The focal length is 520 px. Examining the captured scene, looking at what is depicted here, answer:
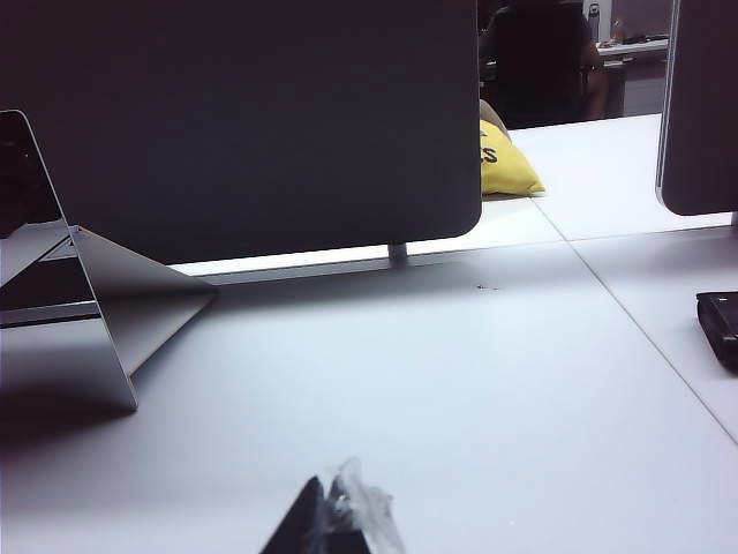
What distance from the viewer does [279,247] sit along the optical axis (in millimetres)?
634

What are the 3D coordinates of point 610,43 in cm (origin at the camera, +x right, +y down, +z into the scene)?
(187.9, -185.5, 421.5)

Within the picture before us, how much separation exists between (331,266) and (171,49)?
29.1cm

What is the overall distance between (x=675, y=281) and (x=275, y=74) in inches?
17.99

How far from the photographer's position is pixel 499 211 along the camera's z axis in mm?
765

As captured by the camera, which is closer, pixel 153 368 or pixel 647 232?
pixel 153 368

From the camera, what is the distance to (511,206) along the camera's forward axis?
0.781m

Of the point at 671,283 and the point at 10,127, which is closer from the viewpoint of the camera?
the point at 10,127

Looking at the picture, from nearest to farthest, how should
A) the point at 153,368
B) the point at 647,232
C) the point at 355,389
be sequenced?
the point at 355,389
the point at 153,368
the point at 647,232

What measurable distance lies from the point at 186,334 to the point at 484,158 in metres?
0.517

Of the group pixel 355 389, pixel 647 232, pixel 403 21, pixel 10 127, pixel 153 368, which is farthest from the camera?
pixel 647 232

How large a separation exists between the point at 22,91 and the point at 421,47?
43.0cm

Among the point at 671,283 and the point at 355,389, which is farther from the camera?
the point at 671,283

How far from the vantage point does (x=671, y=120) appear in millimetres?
573

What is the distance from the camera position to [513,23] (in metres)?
3.085

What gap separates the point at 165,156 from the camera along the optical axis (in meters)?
0.591

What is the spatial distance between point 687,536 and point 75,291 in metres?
0.403

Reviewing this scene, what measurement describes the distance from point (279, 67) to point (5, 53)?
0.289 metres

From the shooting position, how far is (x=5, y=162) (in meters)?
0.331

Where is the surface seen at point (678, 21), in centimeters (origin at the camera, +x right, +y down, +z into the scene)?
(30.8, -25.8, 53.4)

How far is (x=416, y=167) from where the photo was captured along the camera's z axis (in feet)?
1.953

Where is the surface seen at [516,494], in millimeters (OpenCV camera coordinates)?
(81, 126, 303)

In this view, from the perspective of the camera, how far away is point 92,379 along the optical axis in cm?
40.5
